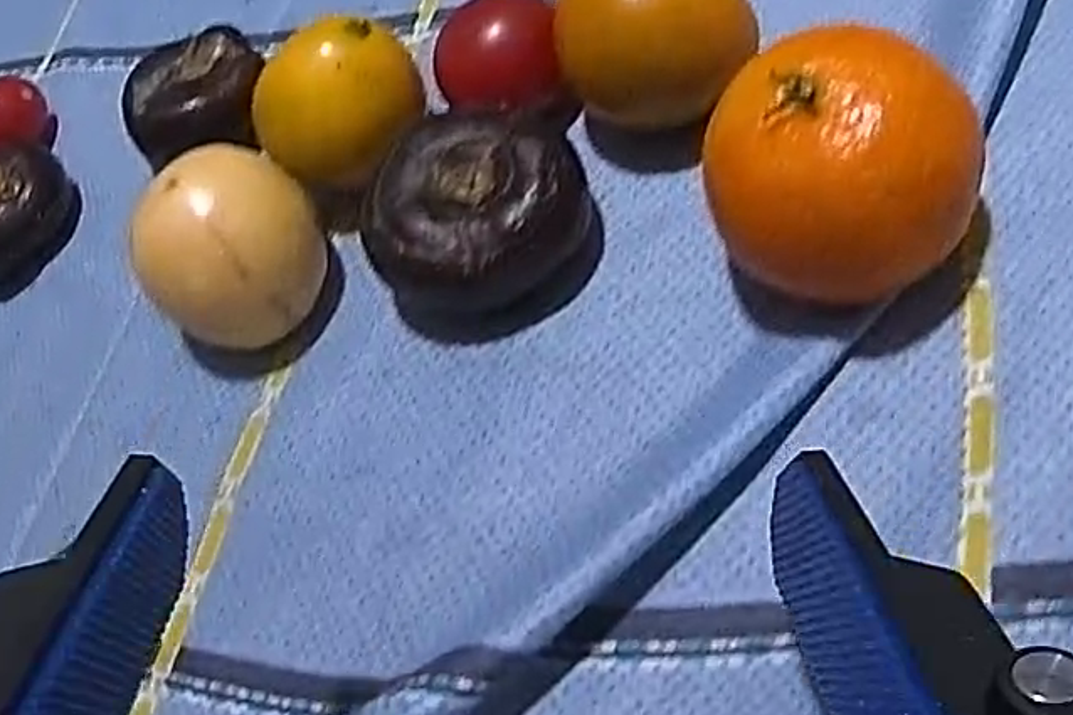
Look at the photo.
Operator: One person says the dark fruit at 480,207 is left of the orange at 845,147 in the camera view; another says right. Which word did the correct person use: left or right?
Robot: left
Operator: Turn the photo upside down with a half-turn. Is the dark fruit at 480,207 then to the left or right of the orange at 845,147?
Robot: right
